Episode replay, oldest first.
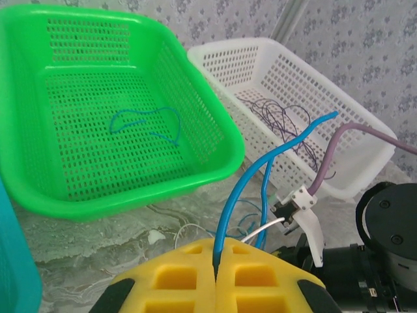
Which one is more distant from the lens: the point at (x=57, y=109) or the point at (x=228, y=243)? point at (x=57, y=109)
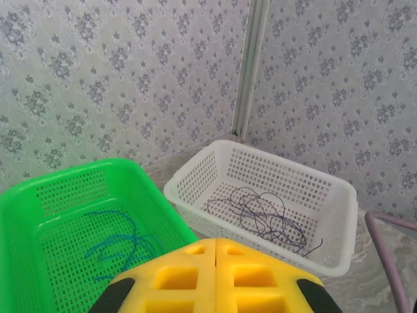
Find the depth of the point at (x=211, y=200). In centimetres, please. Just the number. 62
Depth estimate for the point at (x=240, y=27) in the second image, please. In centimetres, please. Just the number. 75
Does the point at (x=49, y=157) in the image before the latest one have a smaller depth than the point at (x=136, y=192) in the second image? Yes
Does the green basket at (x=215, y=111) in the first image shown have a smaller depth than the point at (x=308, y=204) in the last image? Yes
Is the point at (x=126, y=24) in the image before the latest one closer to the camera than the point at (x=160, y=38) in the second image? Yes
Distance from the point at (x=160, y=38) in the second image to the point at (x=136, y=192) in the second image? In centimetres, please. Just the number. 36
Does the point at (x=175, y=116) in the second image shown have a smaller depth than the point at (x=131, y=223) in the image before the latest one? No
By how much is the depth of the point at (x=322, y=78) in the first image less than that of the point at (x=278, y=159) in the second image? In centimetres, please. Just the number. 8
